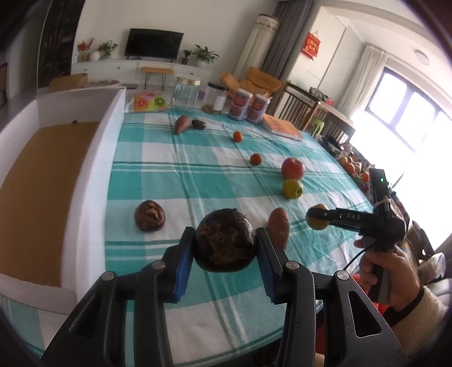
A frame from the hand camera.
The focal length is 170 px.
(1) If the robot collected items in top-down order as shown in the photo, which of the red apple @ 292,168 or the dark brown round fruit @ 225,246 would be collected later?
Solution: the dark brown round fruit
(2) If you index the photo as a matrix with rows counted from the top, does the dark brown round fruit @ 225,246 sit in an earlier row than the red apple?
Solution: no
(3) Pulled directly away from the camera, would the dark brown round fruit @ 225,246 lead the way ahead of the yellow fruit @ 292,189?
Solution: no
